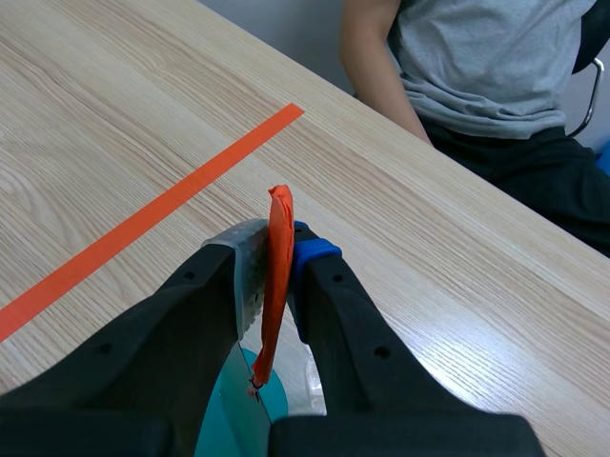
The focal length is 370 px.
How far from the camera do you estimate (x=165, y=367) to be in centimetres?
7.1

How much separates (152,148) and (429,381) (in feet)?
1.124

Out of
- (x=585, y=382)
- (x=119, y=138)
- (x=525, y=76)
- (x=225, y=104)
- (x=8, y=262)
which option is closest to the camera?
(x=8, y=262)

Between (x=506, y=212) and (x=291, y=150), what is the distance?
22.7 centimetres

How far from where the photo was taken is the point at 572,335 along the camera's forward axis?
0.315 metres

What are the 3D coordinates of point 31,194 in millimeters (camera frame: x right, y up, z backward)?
(-225, 26, -297)

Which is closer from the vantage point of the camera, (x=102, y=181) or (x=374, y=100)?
(x=102, y=181)

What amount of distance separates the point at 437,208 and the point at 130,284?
0.278 meters

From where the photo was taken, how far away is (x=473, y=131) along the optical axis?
0.640 metres

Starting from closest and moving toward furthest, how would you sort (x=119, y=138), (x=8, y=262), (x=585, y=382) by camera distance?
1. (x=8, y=262)
2. (x=585, y=382)
3. (x=119, y=138)

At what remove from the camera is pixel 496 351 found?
11.64 inches

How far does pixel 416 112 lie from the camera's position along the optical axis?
2.107ft

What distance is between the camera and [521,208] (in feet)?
1.263

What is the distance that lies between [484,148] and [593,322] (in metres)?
0.401

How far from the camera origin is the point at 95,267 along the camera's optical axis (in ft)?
0.903

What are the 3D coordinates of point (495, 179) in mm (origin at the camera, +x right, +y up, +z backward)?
(330, 85, -665)

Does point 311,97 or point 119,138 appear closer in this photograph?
point 119,138

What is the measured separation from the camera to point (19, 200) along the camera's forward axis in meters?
0.293

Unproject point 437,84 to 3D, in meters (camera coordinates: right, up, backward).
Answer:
(0.215, 0.244, -0.633)

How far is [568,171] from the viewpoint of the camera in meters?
0.619

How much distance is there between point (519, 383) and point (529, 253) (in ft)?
0.418

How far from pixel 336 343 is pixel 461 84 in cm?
65.6
